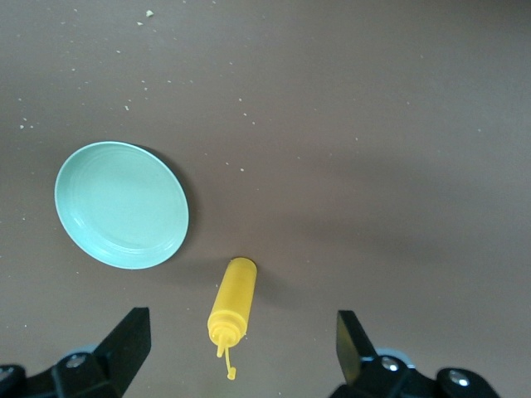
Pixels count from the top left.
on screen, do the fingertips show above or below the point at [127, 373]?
Above.
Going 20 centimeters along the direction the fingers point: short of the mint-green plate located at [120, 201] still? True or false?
True.
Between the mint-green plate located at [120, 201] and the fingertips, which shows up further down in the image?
The fingertips.
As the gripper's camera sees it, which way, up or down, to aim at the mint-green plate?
Up.
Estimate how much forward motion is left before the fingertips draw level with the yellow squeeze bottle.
20.7 centimeters.
